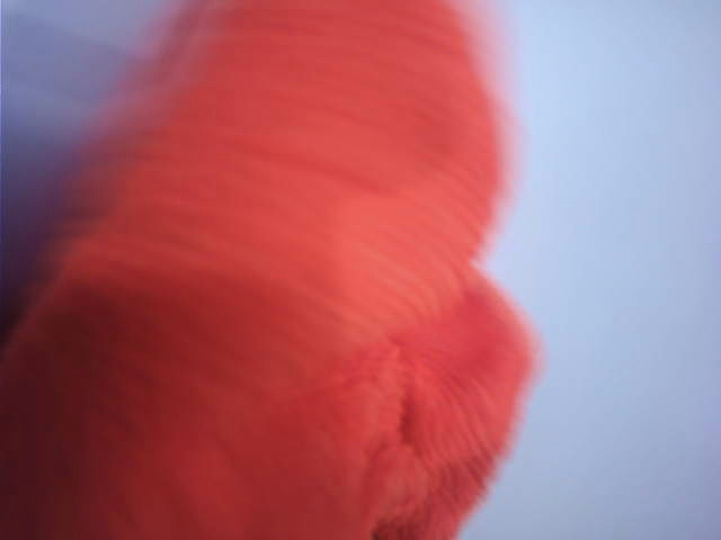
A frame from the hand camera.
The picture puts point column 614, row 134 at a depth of 149 mm.
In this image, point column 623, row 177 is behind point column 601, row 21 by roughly 26 mm.
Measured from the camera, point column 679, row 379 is 243 mm away.
